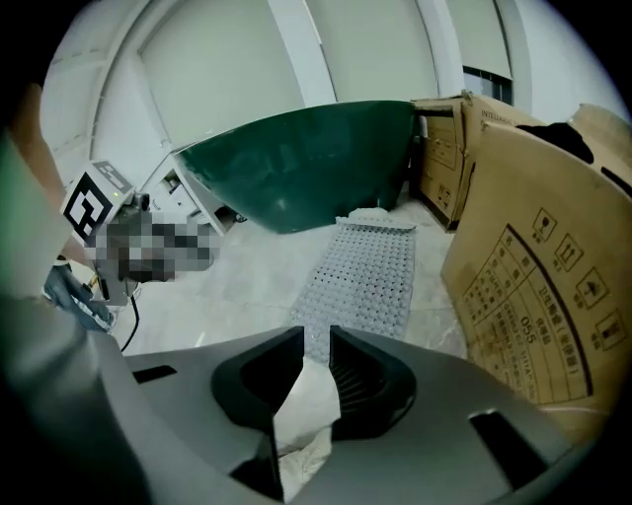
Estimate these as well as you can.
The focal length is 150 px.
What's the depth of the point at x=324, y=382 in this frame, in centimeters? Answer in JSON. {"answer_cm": 31.0}
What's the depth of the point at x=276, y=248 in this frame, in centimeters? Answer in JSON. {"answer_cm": 77.0}
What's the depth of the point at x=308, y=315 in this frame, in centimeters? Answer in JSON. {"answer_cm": 45.6}
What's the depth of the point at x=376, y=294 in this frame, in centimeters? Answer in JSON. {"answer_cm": 44.3}
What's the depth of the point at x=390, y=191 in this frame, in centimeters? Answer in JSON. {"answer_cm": 64.5}
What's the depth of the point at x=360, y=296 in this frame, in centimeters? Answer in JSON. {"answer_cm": 45.4}
